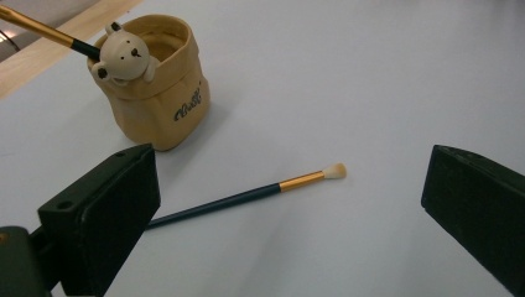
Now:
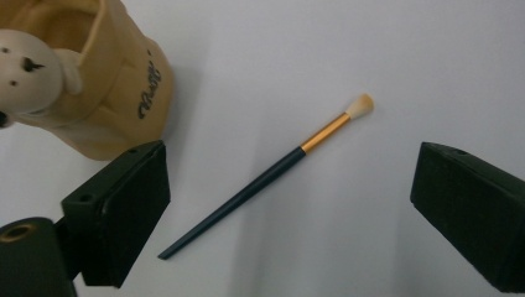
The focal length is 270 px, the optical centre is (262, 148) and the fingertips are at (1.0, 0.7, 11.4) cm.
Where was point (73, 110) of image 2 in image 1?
[139, 91]
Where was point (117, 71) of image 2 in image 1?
[175, 82]
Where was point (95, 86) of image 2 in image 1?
[159, 83]
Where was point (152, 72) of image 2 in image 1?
[196, 95]
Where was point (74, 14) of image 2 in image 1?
[166, 47]
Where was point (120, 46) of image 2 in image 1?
[185, 68]
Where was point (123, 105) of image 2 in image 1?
[168, 105]
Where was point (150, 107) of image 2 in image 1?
[184, 116]
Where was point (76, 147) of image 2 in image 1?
[120, 122]
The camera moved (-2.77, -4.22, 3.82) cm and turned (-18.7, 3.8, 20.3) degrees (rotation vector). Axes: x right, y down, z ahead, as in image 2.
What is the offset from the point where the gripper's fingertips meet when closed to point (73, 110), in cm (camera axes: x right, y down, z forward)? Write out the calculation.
Same point in image 1: (139, 91)
Lens distortion: small
Without the rotation = (139, 91) rotated by (18.7, -3.8, -20.3) degrees = (71, 46)
Shift in y = 46 − 110 = -64 px
Pixels from centre = 46 − 148 = -102 px
Depth = (focal length × move down − pixels from centre × move ahead) ÷ shift = (270 × (-4.22) − (-102) × 3.82) ÷ (-64) = (-1139.4 − (-389.64)) ÷ (-64) = -749.76 ÷ (-64) = 11.7 cm
Right of the camera = (x − centre x) × depth ÷ focal length = (73 − 262) × 11.7 ÷ 270 = -8.2 cm
Down from the camera = (y − centre y) × depth ÷ focal length = (110 − 148) × 11.7 ÷ 270 = -1.6 cm
Offset = (right, down, depth) − fingertips = (-8.2, -1.6, 11.7) − (1.0, 0.7, 11.4) = (-9.2, -2.3, 0.3) cm
Would the fingertips close on that exact spot? no
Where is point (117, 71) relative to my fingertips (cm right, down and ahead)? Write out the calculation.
Same point in image 1: (175, 82)
Lens distortion: small
Without the rotation = (175, 82) rotated by (18.7, -3.8, -20.3) degrees = (105, 21)
Shift in y = 21 − 71 = -50 px
Pixels from centre = 21 − 148 = -127 px
Depth = (focal length × move down − pixels from centre × move ahead) ÷ shift = (270 × (-4.22) − (-127) × 3.82) ÷ (-50) = (-1139.4 − (-485.14)) ÷ (-50) = -654.26 ÷ (-50) = 13.1 cm
Right of the camera = (x − centre x) × depth ÷ focal length = (117 − 262) × 13.1 ÷ 270 = -7.0 cm
Down from the camera = (y − centre y) × depth ÷ focal length = (71 − 148) × 13.1 ÷ 270 = -3.7 cm
Offset = (right, down, depth) − fingertips = (-7.0, -3.7, 13.1) − (1.0, 0.7, 11.4) = (-8.0, -4.4, 1.7) cm
Would the fingertips close on that exact spot? no
